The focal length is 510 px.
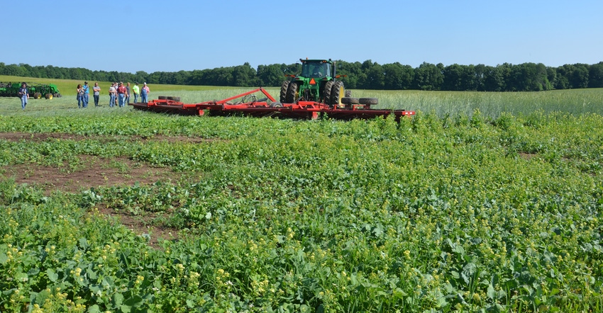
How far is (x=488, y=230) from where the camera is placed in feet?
16.4

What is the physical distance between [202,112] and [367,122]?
19.7ft

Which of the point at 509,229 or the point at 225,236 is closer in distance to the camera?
the point at 225,236

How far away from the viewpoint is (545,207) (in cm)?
629

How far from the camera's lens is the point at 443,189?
22.9 ft

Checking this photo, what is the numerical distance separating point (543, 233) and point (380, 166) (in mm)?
3250

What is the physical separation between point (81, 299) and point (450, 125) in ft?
40.5

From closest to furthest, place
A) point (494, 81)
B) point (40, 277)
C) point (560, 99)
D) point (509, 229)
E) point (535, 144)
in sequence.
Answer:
point (40, 277)
point (509, 229)
point (535, 144)
point (560, 99)
point (494, 81)

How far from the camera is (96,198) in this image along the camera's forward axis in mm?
6113

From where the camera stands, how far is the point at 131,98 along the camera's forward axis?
3928cm

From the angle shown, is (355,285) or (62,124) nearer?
(355,285)

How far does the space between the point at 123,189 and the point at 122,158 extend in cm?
286

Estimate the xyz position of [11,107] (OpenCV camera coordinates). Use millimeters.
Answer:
(-15440, -2589, 27188)

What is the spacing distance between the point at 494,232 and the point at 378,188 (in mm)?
2200

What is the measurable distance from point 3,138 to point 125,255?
9.00m

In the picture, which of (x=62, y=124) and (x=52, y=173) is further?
(x=62, y=124)

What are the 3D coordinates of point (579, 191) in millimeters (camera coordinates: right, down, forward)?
(3901, 492, 7148)

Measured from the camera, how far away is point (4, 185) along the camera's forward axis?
6.31m

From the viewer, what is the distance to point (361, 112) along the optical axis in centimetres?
1569

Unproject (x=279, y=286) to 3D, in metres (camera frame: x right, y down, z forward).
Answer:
(-0.16, 0.96, 3.76)

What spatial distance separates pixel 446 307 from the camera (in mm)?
3592

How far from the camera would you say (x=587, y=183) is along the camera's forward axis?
300 inches

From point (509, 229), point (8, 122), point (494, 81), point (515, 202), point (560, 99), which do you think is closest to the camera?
point (509, 229)
